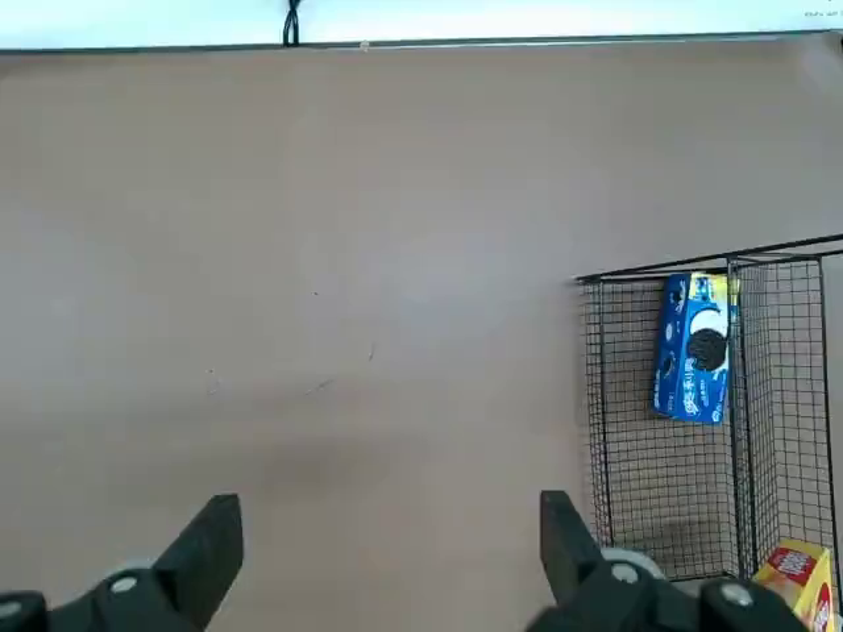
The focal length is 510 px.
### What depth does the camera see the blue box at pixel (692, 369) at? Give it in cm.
From the viewpoint of this photo, the blue box at pixel (692, 369) is 58.9 centimeters away.

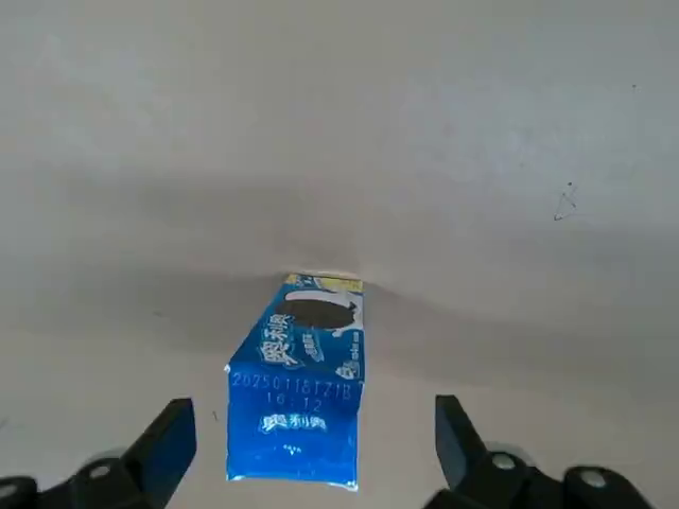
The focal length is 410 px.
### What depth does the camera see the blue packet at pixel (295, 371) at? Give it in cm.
From the viewpoint of this photo, the blue packet at pixel (295, 371) is 17.9 centimeters away.

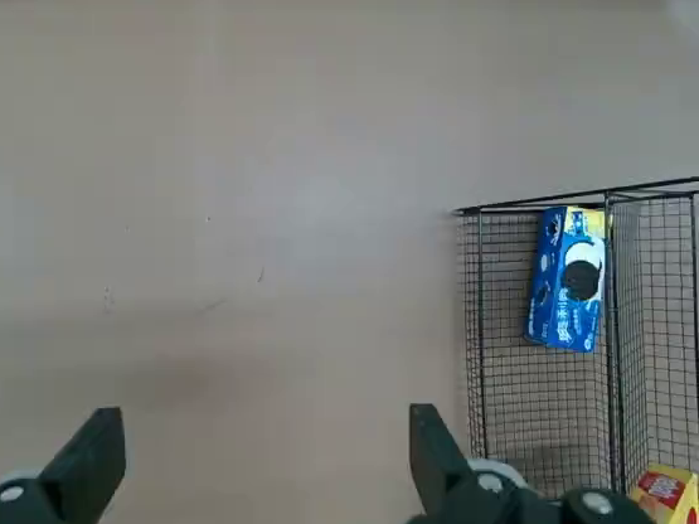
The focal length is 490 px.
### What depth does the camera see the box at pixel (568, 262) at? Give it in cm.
From the viewpoint of this photo, the box at pixel (568, 262) is 59.1 centimeters away.

